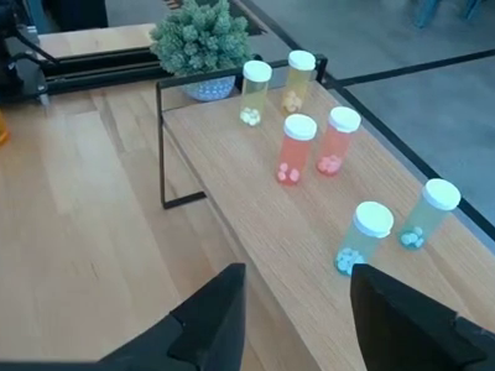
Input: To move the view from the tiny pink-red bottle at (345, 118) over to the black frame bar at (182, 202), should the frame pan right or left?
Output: Left
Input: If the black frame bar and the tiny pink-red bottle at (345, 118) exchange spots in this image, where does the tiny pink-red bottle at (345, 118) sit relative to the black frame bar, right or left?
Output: Left
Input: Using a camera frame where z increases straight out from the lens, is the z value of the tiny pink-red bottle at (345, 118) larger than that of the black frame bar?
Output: No
